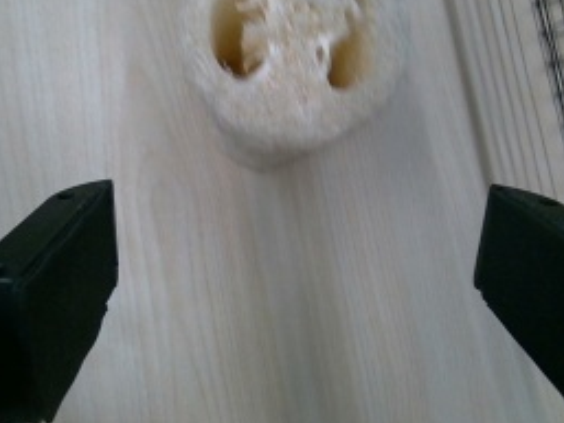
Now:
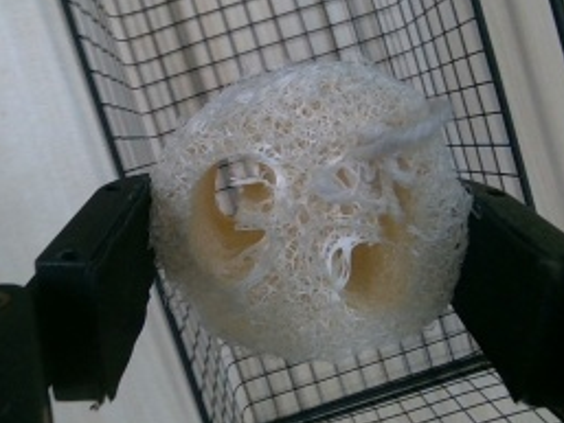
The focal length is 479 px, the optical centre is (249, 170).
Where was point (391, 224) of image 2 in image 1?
moved
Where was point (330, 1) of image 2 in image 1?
out of view
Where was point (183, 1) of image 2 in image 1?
out of view
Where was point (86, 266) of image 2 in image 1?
on the gripper
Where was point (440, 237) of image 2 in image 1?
moved
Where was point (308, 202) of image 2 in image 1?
moved
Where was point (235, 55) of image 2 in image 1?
out of view
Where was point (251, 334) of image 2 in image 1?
moved
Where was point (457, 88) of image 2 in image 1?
out of view
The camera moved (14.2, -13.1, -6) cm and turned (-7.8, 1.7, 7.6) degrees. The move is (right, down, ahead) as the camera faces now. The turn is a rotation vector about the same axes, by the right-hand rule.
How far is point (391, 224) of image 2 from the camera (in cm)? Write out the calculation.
Match in image 1: it moved, so can't triangulate
Estimated depth ≈ 7.6 cm
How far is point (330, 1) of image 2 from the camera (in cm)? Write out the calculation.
Match in image 1: out of view, so can't triangulate
Estimated depth ≈ 25.1 cm
